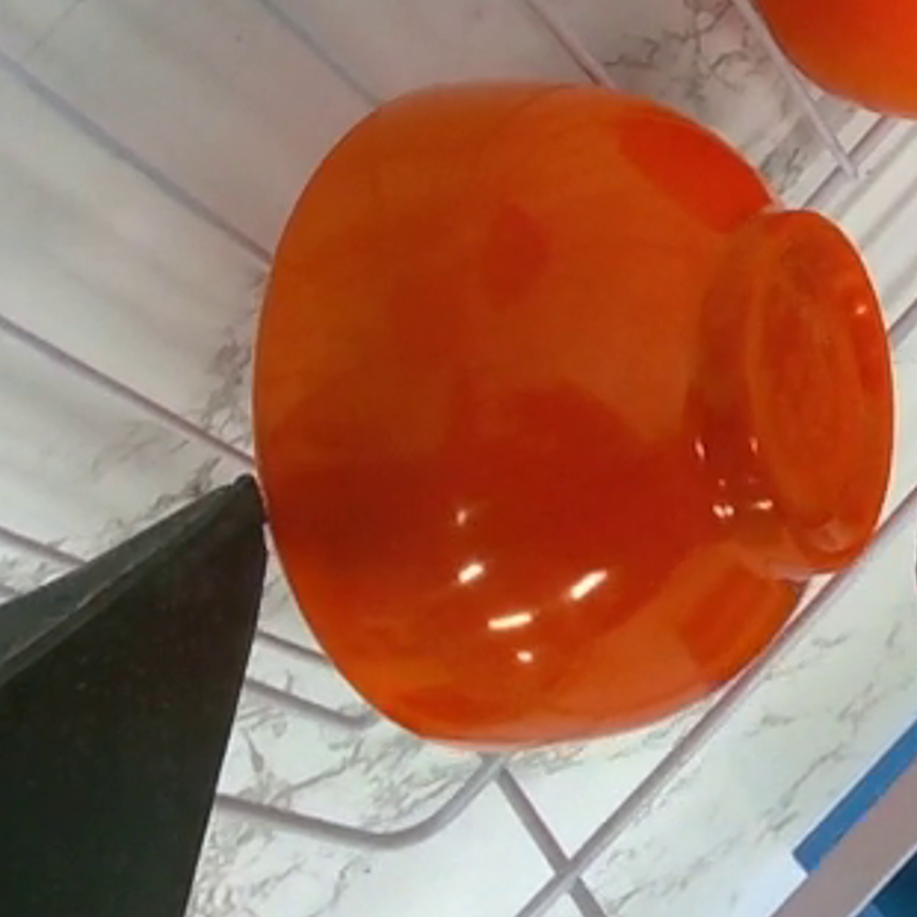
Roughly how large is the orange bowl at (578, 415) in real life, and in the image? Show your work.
Real span ~ 8.1 cm
Edge pixels: (573, 90), (573, 738)
Span in the image = 738 - 90 = 648 px
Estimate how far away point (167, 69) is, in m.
0.186
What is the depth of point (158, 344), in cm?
20.8
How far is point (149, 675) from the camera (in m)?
0.111
